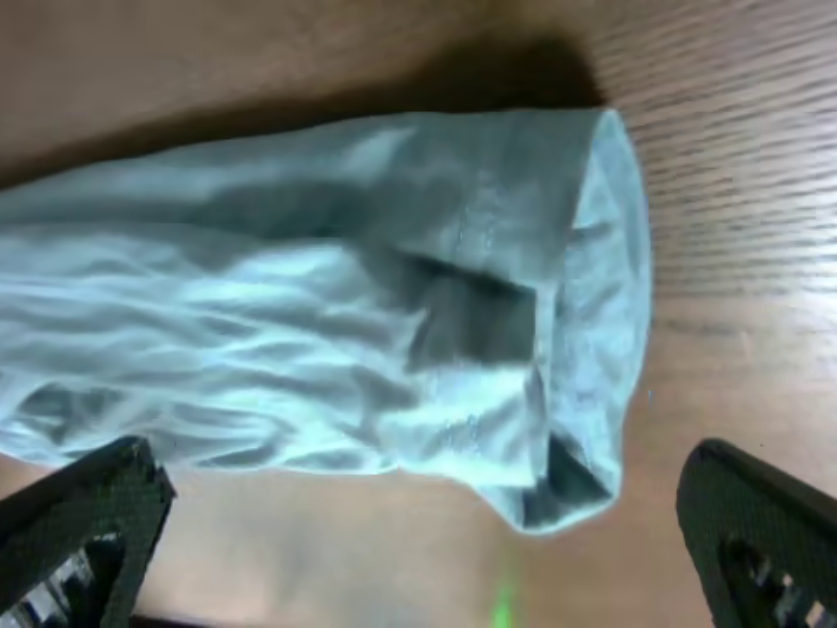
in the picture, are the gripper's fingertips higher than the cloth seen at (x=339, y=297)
no
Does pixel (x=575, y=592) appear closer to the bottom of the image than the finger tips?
yes
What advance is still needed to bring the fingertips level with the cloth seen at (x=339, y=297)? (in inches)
roughly 2.1 in
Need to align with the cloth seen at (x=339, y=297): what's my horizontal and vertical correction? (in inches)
left by 0.8 in, then up by 0.7 in
